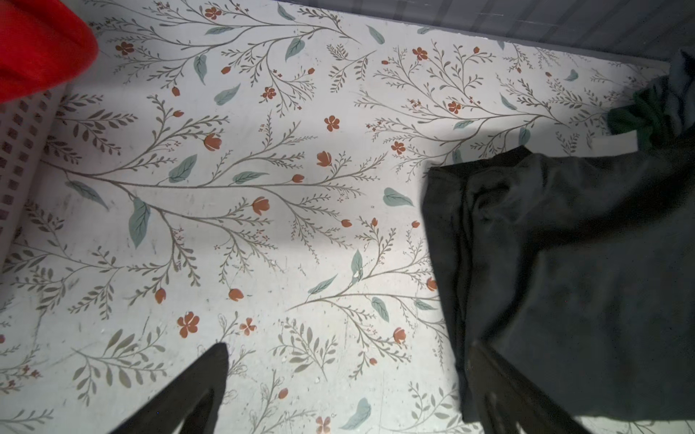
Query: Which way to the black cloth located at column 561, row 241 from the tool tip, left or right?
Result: right
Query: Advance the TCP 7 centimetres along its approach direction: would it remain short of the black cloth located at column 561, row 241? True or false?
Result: true
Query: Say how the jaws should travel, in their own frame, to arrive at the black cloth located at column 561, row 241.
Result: 21.7 centimetres to the right, 4.3 centimetres down, 14.4 centimetres forward
